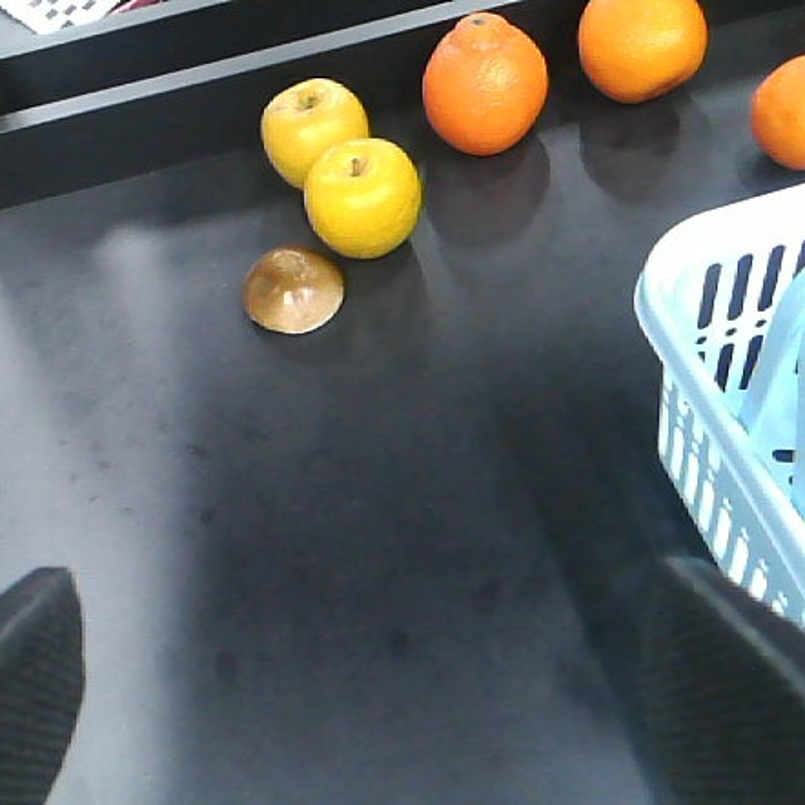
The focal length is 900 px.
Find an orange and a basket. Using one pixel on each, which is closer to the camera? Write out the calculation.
Orange: at (487, 81), depth ≈ 64.0 cm
Basket: at (802, 310), depth ≈ 30.0 cm
Compare the depths: 30.0 < 64.0
Closer: basket
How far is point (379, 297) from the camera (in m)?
0.625
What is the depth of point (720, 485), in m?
0.399
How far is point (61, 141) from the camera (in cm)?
70.8
